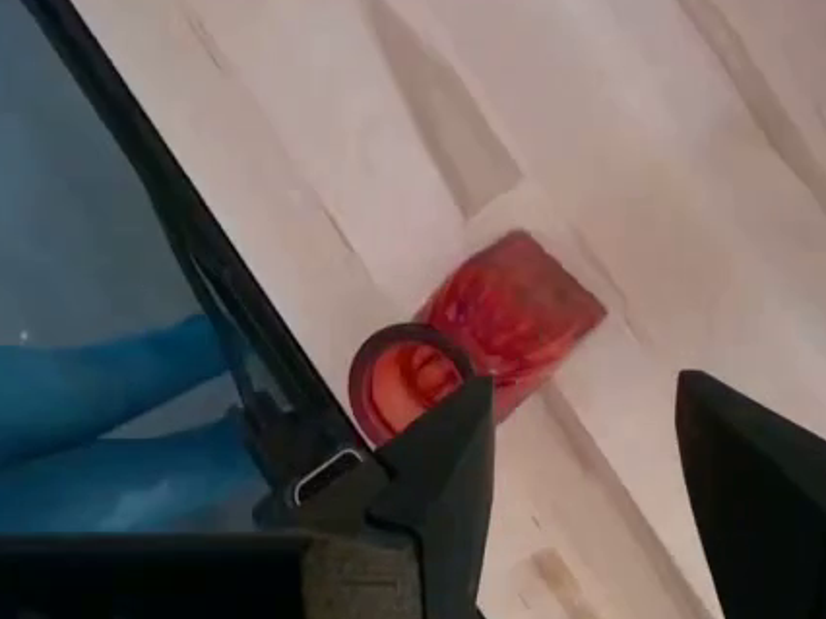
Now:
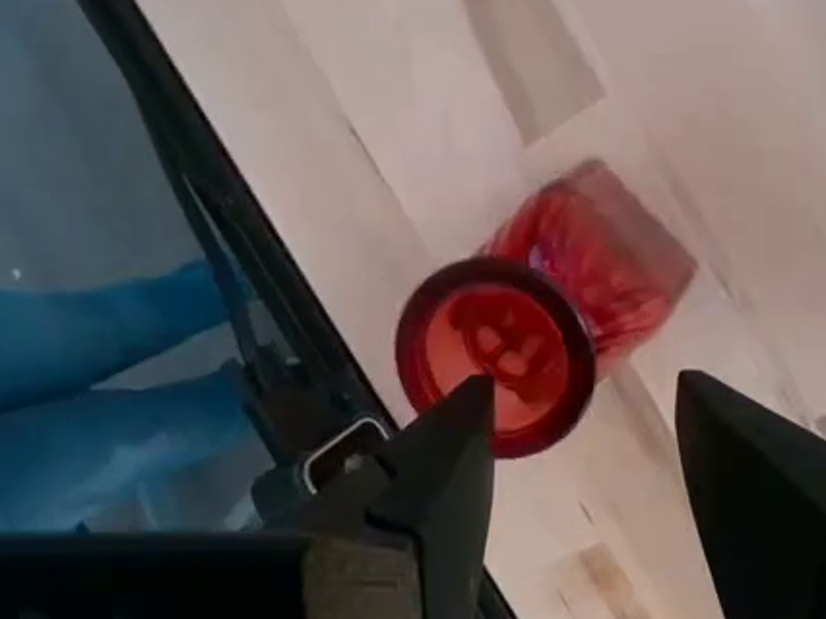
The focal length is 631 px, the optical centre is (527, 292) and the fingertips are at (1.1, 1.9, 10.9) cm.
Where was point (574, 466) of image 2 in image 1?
[524, 479]
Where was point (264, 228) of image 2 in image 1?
[257, 293]
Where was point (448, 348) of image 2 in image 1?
[391, 392]
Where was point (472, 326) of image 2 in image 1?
[404, 369]
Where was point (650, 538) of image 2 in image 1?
[590, 540]
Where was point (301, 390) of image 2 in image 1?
[293, 426]
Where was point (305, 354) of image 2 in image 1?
[297, 400]
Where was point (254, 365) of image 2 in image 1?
[252, 408]
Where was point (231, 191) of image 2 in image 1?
[228, 263]
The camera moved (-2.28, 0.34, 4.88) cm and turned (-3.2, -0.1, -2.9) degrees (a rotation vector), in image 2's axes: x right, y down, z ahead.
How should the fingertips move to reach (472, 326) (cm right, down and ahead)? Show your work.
Same point in image 1: (404, 369)
Lens distortion: small
Corrected for the turn = (404, 369) rotated by (3.2, 0.1, 2.9) degrees = (403, 327)
Parallax in x = 403 − 472 = -69 px
Pixels from centre = 403 − 527 = -124 px
Depth = (focal length × move right − pixels from centre × move ahead) ÷ parallax = (631 × (-2.28) − (-124) × 4.88) ÷ (-69) = (-1438.68 − (-605.12)) ÷ (-69) = -833.56 ÷ (-69) = 12.1 cm
Right of the camera = (x − centre x) × depth ÷ focal length = (472 − 527) × 12.1 ÷ 631 = -1.1 cm
Down from the camera = (y − centre y) × depth ÷ focal length = (326 − 292) × 12.1 ÷ 631 = 0.7 cm
Offset = (right, down, depth) − fingertips = (-1.1, 0.7, 12.1) − (1.1, 1.9, 10.9) = (-2.2, -1.2, 1.2) cm
Would closing now pinch that exact spot? no
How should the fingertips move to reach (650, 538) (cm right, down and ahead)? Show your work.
Same point in image 1: (590, 540)
Lens distortion: small
Corrected for the turn = (590, 540) rotated by (3.2, 0.1, 2.9) degrees = (578, 503)
Parallax in x = 578 − 650 = -72 px
Pixels from centre = 578 − 527 = 51 px
Depth = (focal length × move right − pixels from centre × move ahead) ÷ parallax = (631 × (-2.28) − 51 × 4.88) ÷ (-72) = (-1438.68 − 248.88) ÷ (-72) = -1687.56 ÷ (-72) = 23.4 cm
Right of the camera = (x − centre x) × depth ÷ focal length = (650 − 527) × 23.4 ÷ 631 = 4.6 cm
Down from the camera = (y − centre y) × depth ÷ focal length = (538 − 292) × 23.4 ÷ 631 = 9.1 cm
Offset = (right, down, depth) − fingertips = (4.6, 9.1, 23.4) − (1.1, 1.9, 10.9) = (3.5, 7.2, 12.5) cm
Would closing now pinch that exact spot? no
